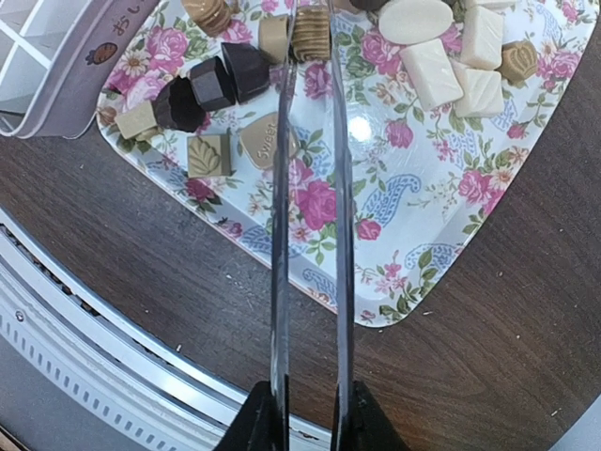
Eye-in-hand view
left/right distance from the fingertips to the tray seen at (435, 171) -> Measured sideways from the fingers, the position of the tray seen at (435, 171) is 2.7 inches to the right.
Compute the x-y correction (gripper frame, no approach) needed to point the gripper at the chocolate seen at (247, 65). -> Centering the claw on the chocolate seen at (247, 65) means moving it 1.1 inches to the left and 3.9 inches up.
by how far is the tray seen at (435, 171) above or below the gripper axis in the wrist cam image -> The gripper's vertical error to the tray seen at (435, 171), expressed in its own frame, is 1.9 inches up.
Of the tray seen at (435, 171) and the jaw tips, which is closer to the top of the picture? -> The tray seen at (435, 171) is closer to the top edge than the jaw tips.
